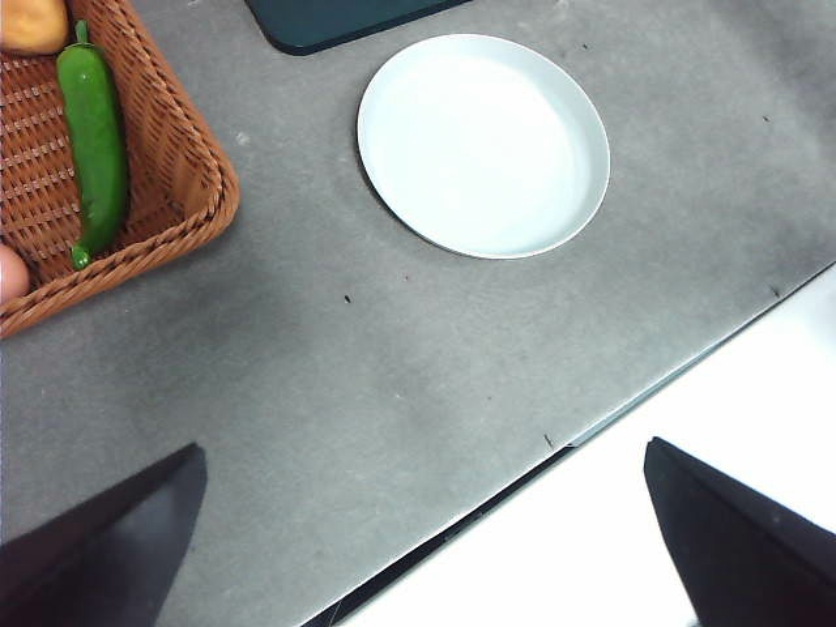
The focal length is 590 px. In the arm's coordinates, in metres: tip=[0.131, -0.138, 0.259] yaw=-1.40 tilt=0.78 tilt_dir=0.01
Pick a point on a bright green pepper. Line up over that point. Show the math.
Bright green pepper: pixel (94, 150)
Going straight down, the gripper lands at: (364, 531)
Error right in the picture ≈ -0.169 m
Error up in the picture ≈ 0.209 m
Picture right, in the arm's axes = (cos(yaw), sin(yaw)) = (cos(-1.40), sin(-1.40)) = (0.170, -0.985)
Picture up, in the arm's axes = (-sin(yaw), cos(yaw)) = (0.985, 0.170)
Move = error right × picture right + error up × picture up = -0.169 × (0.170, -0.985) + 0.209 × (0.985, 0.170) = (0.177, 0.202) m
Goal = tip + move = (0.131, -0.138) + (0.177, 0.202) = (0.308, 0.064) m
Length of the move = √(0.177² + 0.202²) = 0.269 m
Lined up to begin with (within 0.02 m)? 0.269 ≥ 0.02, so no
